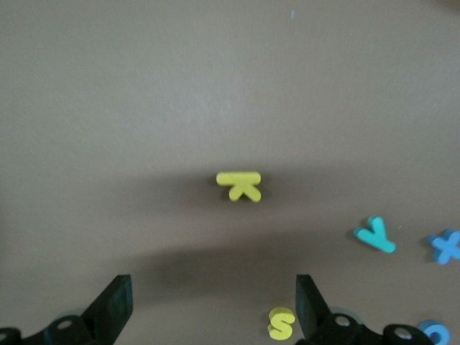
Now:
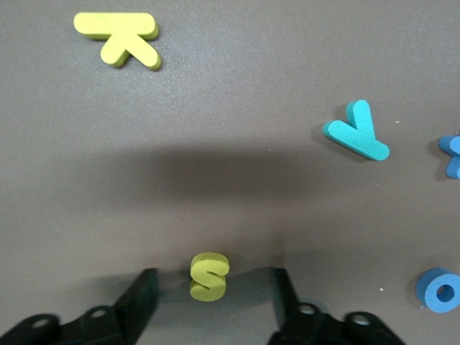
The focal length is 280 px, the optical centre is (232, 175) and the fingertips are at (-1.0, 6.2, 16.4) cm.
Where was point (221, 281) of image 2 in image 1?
[289, 327]
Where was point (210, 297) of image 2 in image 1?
[282, 337]
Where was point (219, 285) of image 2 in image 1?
[288, 330]
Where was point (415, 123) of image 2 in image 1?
[410, 228]
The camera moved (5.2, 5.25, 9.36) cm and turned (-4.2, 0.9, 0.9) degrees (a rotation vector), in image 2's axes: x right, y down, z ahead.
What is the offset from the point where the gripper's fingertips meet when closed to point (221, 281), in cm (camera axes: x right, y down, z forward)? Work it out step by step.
Match in image 1: (289, 327)
Lens distortion: small
With the camera's turn undone = (289, 327) rotated by (4.2, -0.9, -0.9) degrees = (285, 300)
Parallax in x = 285 - 221 = 64 px
Pixels from centre = 285 - 232 = 53 px
Depth = (focal length * move right - pixels from centre * move ahead) / parallax = (280 * 5.2 - 53 * 9.36) / 64 = (1456 - 496.08) / 64 = 959.92 / 64 = 15.0 cm
Right of the camera = (x - centre x) * depth / focal length = (221 - 232) * 15.0 / 280 = -0.6 cm
Down from the camera = (y - centre y) * depth / focal length = (281 - 175) * 15.0 / 280 = 5.7 cm
From the fingertips = (right, down, depth) - fingertips = (-0.6, 5.7, 15.0) - (-1.0, 6.2, 16.4) = (0.4, -0.5, -1.4) cm
Between the fingers? yes
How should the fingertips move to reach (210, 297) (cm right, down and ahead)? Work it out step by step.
Match in image 1: (282, 337)
Lens distortion: small
With the camera's turn undone = (282, 337) rotated by (4.2, -0.9, -0.9) degrees = (278, 310)
Parallax in x = 278 - 210 = 68 px
Pixels from centre = 278 - 232 = 46 px
Depth = (focal length * move right - pixels from centre * move ahead) / parallax = (280 * 5.2 - 46 * 9.36) / 68 = (1456 - 430.56) / 68 = 1025.44 / 68 = 15.1 cm
Right of the camera = (x - centre x) * depth / focal length = (210 - 232) * 15.1 / 280 = -1.2 cm
Down from the camera = (y - centre y) * depth / focal length = (297 - 175) * 15.1 / 280 = 6.6 cm
From the fingertips = (right, down, depth) - fingertips = (-1.2, 6.6, 15.1) - (-1.0, 6.2, 16.4) = (-0.2, 0.4, -1.3) cm
Between the fingers? yes
